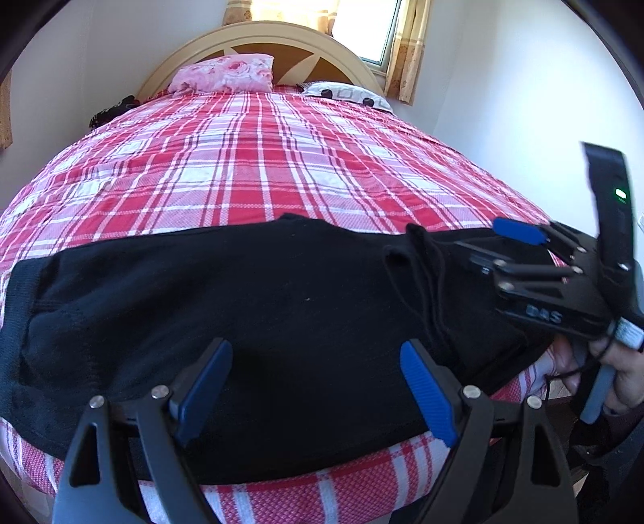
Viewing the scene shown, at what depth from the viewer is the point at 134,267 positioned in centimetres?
12.5

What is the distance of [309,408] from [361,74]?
206.7cm

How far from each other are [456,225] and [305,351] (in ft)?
0.804

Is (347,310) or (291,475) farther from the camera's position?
(347,310)

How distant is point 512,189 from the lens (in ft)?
2.232

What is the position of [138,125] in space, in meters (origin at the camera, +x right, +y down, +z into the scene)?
(-0.459, -0.391, 0.431)

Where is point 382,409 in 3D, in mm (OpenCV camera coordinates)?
(36, 71, 113)

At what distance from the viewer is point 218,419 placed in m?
0.095

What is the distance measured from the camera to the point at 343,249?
0.570 ft

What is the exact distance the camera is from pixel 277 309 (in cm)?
13.8

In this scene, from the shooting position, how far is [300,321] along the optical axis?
136 mm

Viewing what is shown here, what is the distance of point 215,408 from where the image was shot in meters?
0.098

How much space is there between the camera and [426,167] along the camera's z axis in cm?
45.6

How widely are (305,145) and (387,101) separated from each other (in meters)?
1.852

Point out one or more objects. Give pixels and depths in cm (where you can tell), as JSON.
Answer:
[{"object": "pink pillow", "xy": [225, 74], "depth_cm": 87.0}, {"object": "raised fold ridge", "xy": [418, 278], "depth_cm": 15.4}, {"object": "bed", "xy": [257, 161], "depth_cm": 31.1}, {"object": "wooden headboard", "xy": [257, 40]}, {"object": "spotted white pillow", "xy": [346, 92], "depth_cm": 120.7}]

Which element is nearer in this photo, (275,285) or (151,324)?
(151,324)

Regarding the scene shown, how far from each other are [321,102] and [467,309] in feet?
3.888

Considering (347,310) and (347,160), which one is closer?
(347,310)
